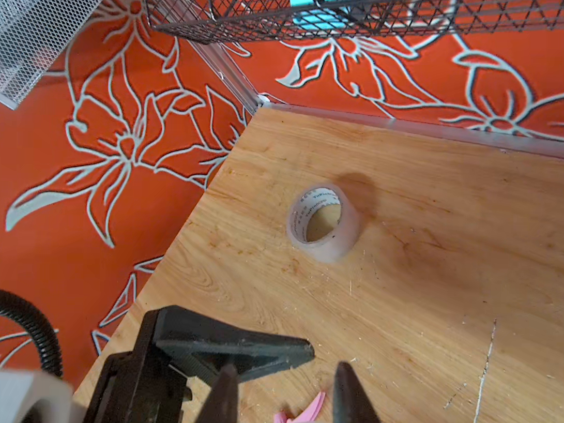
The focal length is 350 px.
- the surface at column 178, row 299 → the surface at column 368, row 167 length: 38.0 cm.
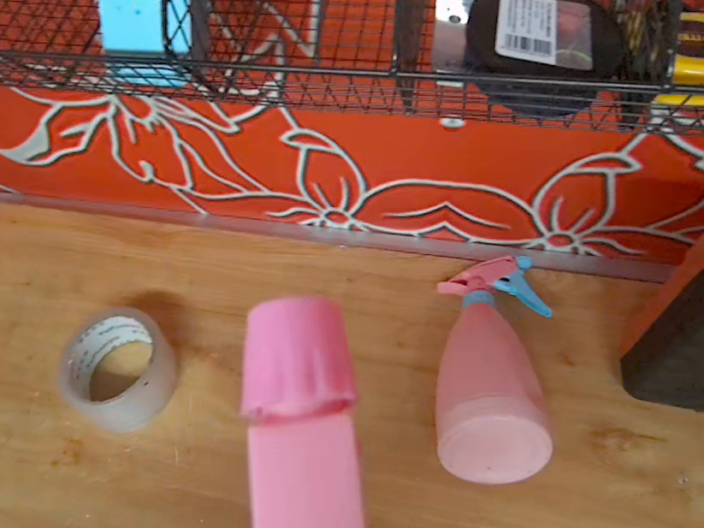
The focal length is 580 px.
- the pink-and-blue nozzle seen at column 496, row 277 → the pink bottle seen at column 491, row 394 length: 15.7 cm.
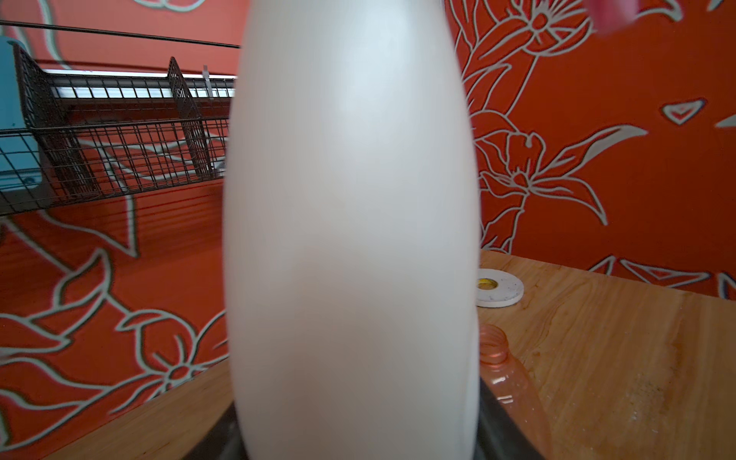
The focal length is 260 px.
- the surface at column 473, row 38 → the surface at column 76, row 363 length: 90.4 cm.
